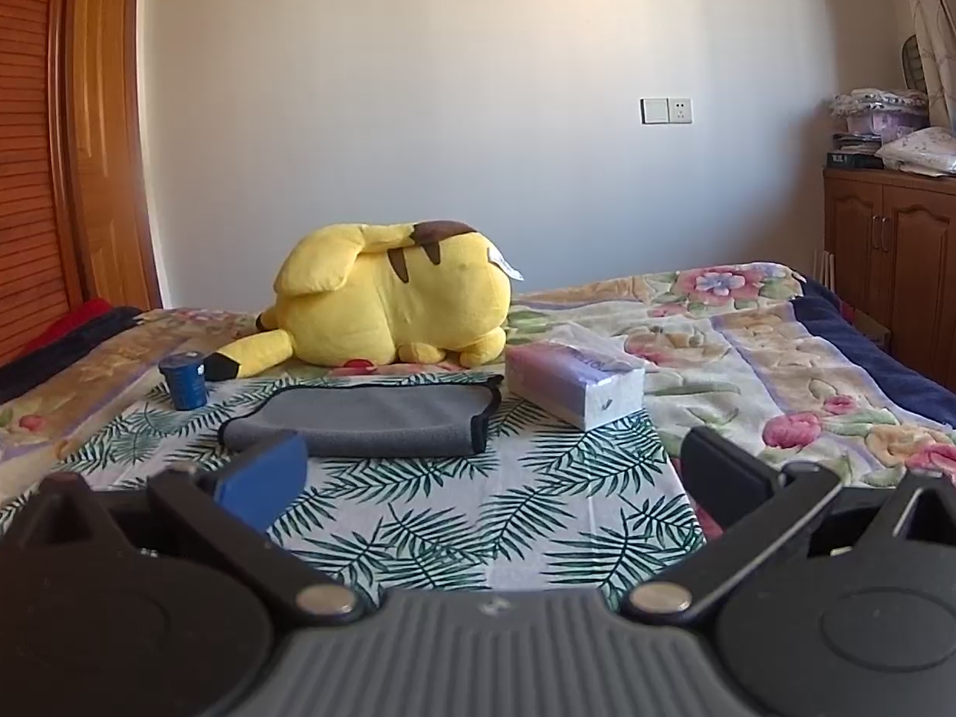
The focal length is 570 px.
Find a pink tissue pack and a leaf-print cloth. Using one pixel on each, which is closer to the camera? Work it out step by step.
Pink tissue pack: at (585, 386), depth ≈ 56.2 cm
Leaf-print cloth: at (560, 504), depth ≈ 44.9 cm
Comparison: 44.9 < 56.2
Closer to the camera: leaf-print cloth
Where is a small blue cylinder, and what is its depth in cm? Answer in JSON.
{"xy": [180, 370], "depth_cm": 65.4}
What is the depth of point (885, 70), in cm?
159.8
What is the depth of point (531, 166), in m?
1.804
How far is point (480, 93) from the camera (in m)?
1.760
